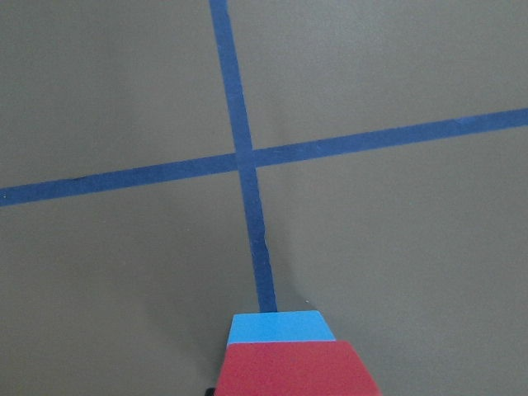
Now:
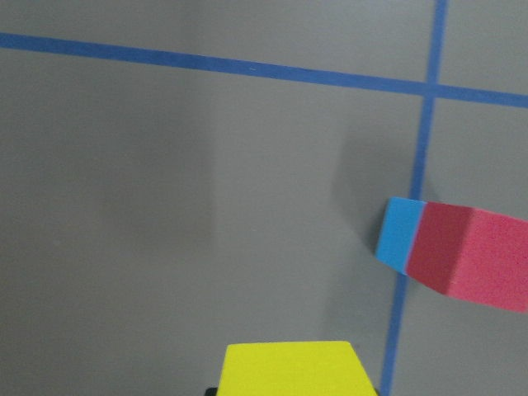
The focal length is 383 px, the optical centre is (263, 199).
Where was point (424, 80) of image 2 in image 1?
[234, 149]
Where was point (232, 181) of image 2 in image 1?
[13, 347]
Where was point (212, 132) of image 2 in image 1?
out of view
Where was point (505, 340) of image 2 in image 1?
out of view
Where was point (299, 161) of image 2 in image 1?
[94, 298]
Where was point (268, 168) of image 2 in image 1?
[56, 318]
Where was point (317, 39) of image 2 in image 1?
[77, 138]
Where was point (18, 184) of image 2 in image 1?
out of view
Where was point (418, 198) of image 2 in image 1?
[272, 306]
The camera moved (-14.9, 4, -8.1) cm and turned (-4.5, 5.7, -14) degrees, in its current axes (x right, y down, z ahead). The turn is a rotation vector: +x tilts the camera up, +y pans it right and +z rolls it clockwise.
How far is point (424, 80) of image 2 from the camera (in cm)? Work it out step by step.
Same point in image 1: (234, 149)
Lens distortion: small
Without the rotation = (234, 149) rotated by (4.5, -5.7, 14) degrees = (212, 107)
Shift in x = 212 - 424 = -212 px
Pixels from centre = 212 - 263 = -51 px
Depth = (focal length × move right - pixels from centre × move ahead) / shift = (383 × (-14.9) - (-51) × (-8.1)) / (-212) = (-5706.7 - 413.1) / (-212) = -6119.8 / (-212) = 28.9 cm
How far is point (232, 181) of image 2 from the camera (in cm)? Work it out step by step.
Same point in image 1: (13, 347)
Lens distortion: small
Without the rotation = (13, 347) rotated by (4.5, -5.7, 14) degrees = (-66, 251)
Shift in x = -66 - 232 = -298 px
Pixels from centre = -66 - 263 = -329 px
Depth = (focal length × move right - pixels from centre × move ahead) / shift = (383 × (-14.9) - (-329) × (-8.1)) / (-298) = (-5706.7 - 2664.9) / (-298) = -8371.6 / (-298) = 28.1 cm
